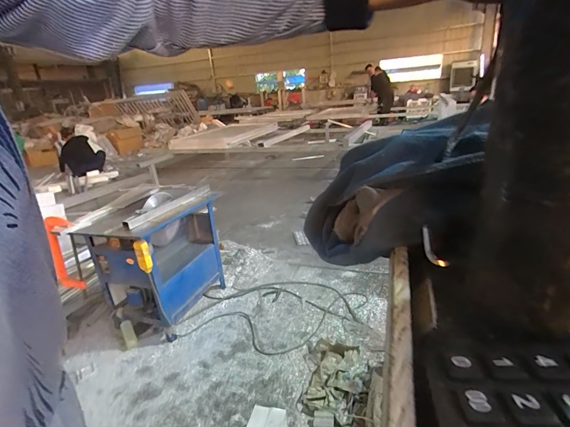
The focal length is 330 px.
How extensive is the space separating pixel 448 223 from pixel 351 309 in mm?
1596

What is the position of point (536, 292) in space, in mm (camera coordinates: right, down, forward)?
(123, 39, 164)

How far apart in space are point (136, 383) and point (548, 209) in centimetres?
165.3

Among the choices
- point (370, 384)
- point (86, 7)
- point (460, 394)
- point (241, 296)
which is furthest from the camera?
point (241, 296)

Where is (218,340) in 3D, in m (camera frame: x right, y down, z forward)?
(-0.328, 0.624, 1.635)

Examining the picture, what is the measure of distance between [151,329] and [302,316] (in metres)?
0.773

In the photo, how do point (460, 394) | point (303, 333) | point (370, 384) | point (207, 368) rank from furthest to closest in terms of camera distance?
1. point (303, 333)
2. point (207, 368)
3. point (370, 384)
4. point (460, 394)

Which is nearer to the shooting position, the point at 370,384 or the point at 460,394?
the point at 460,394

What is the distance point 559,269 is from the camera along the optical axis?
6.06 inches

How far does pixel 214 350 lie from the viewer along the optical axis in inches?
62.11

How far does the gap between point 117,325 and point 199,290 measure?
451 millimetres

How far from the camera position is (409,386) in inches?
6.03

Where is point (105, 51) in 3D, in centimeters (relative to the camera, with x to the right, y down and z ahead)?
(-15.1, -13.6, 27.9)

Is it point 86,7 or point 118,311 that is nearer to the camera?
point 86,7

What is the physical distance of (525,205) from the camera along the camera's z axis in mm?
157

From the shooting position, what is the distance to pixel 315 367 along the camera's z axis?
1.420 m

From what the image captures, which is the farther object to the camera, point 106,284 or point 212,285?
point 212,285

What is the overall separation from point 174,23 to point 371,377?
1.354 m

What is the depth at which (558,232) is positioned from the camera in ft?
0.492

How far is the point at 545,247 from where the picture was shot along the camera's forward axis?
15.5 cm

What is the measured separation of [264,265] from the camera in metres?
2.225

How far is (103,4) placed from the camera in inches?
10.15

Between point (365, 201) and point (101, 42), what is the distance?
0.261 metres
